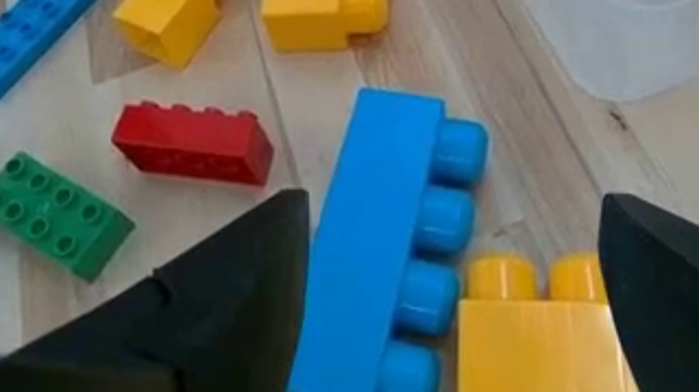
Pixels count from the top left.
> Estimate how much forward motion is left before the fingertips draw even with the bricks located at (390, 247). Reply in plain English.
Looking down the gripper's axis, the fingertips are behind the bricks located at (390, 247) by 142 mm.
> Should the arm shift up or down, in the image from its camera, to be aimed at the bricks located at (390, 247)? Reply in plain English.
Pointing the TCP at the bricks located at (390, 247) means moving it in the image down.
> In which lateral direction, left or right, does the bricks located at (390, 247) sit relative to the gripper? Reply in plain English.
To line up with the bricks located at (390, 247), the gripper must shift left.
